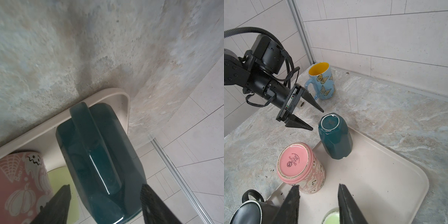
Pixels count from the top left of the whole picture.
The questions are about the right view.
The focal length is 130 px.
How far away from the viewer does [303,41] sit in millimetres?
728

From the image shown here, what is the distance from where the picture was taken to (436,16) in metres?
0.359

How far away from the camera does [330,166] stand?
0.350 m

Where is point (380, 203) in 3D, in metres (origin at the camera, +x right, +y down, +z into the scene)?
(0.095, 0.188, 0.279)

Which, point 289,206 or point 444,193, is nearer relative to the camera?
point 289,206

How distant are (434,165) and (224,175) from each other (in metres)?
0.652

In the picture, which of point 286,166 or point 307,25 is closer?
point 286,166

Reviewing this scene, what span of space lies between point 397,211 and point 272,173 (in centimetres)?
34.8

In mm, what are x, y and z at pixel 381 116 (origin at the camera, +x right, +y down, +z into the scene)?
(140, 16, 428)

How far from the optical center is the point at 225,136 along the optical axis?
58.6 centimetres

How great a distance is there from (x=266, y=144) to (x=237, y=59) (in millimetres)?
316

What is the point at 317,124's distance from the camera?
461 millimetres

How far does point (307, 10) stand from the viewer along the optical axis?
607mm

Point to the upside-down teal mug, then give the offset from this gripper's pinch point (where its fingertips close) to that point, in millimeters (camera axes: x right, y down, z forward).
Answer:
(336, 139), offset (13, 7, 210)

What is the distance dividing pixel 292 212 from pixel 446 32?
1.564 feet

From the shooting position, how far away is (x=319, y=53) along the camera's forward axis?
739 mm

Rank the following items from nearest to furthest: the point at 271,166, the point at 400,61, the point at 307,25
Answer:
1. the point at 271,166
2. the point at 400,61
3. the point at 307,25

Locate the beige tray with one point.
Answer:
(387, 174)

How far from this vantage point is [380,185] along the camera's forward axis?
30.1 centimetres
